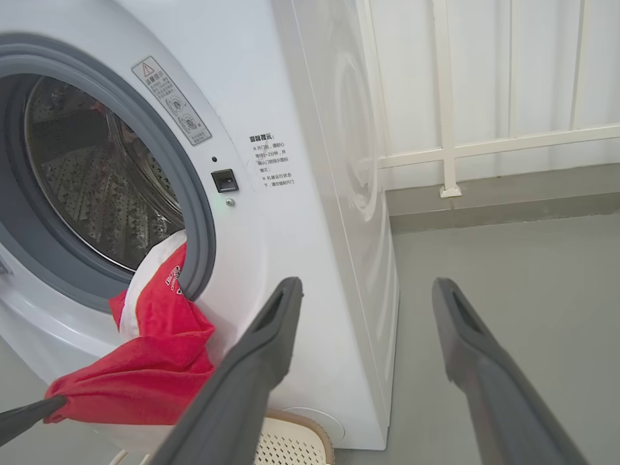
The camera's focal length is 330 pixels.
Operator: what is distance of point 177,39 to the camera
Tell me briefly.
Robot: From the lens, point 177,39 is about 0.277 m away.
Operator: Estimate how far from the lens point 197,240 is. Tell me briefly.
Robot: The camera is separated from point 197,240 by 0.368 m.
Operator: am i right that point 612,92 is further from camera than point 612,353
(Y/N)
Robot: Y
